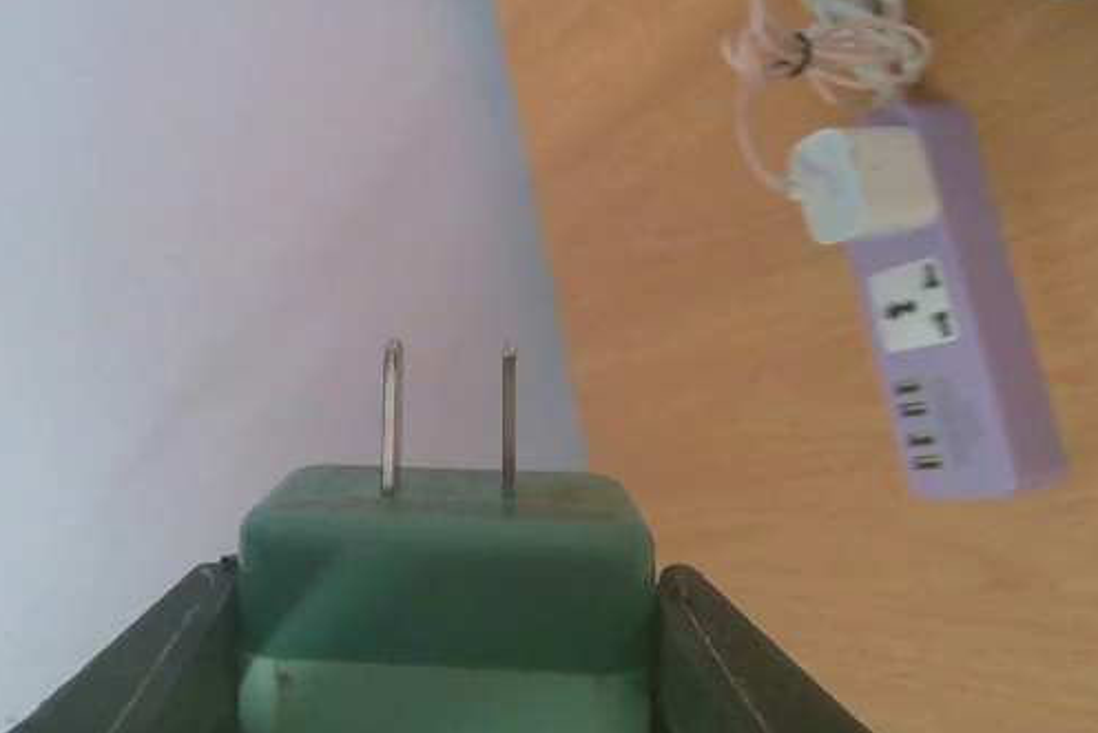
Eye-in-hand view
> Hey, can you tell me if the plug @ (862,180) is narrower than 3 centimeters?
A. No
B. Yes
A
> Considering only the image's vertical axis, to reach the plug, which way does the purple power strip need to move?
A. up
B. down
A
